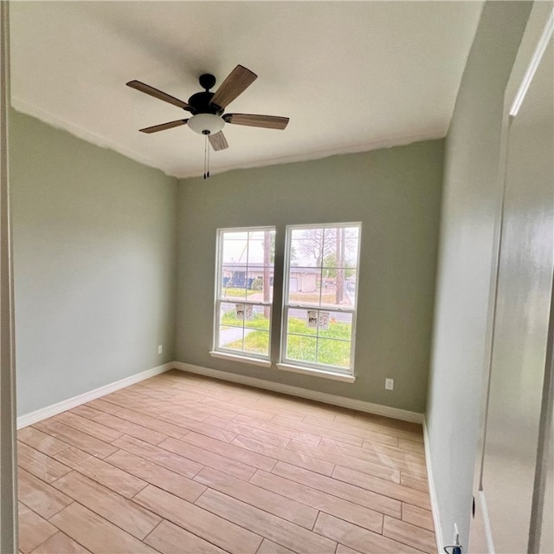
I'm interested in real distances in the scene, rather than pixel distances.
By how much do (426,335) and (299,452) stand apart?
5.15 feet

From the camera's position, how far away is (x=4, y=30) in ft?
1.88

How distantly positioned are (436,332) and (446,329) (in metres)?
0.52

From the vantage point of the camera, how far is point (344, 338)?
2.94m

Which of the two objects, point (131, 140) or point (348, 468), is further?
point (131, 140)

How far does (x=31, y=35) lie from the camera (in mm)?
1547

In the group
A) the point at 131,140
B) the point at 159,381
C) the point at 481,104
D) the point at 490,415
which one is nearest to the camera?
the point at 490,415

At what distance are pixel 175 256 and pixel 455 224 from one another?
3323 millimetres

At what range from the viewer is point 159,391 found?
309 centimetres

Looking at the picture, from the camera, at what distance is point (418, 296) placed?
2588 millimetres

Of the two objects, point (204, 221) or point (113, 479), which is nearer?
point (113, 479)

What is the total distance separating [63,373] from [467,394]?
324cm

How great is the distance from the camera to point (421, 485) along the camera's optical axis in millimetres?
1831

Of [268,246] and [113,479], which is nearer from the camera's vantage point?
[113,479]

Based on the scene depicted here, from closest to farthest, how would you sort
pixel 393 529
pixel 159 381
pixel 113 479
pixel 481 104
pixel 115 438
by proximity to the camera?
pixel 481 104 < pixel 393 529 < pixel 113 479 < pixel 115 438 < pixel 159 381

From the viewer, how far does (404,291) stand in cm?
264

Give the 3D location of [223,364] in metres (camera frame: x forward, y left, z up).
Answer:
(3.51, 0.70, -1.14)

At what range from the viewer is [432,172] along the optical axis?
8.18 ft

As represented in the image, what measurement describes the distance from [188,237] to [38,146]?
1.73 metres

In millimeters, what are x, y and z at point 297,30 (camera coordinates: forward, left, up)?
(1467, -111, 1345)

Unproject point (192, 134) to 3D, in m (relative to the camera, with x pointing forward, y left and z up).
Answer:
(2.63, 0.83, 1.39)

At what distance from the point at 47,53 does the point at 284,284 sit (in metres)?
2.60

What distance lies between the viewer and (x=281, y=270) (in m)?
3.18
